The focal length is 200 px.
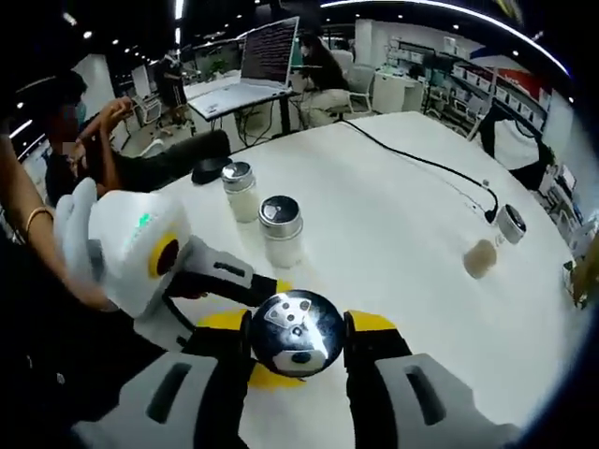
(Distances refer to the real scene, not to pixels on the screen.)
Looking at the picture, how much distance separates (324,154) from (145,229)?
43.2 cm

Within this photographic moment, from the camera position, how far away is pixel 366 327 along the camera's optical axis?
0.265 ft

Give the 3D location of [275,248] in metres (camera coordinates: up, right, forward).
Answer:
(-0.027, -0.024, 0.221)

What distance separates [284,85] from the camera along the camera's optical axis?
1.522 ft

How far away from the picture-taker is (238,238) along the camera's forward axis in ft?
0.968

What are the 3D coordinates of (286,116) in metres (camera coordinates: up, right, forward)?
(0.436, -0.042, 0.712)

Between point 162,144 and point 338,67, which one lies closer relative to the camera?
point 162,144

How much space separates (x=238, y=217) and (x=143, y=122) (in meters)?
3.574

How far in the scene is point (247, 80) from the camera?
0.597 meters

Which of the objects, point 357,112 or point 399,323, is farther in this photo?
point 357,112

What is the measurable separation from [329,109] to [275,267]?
76.30 inches

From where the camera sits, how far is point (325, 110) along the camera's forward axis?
5.712 feet

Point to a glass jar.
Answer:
[494,239]

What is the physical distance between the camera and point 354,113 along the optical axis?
1775 millimetres

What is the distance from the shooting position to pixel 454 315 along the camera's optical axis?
0.622ft

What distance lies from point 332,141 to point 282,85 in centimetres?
22.8

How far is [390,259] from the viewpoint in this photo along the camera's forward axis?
25.9 centimetres

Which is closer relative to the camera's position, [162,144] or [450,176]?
[450,176]
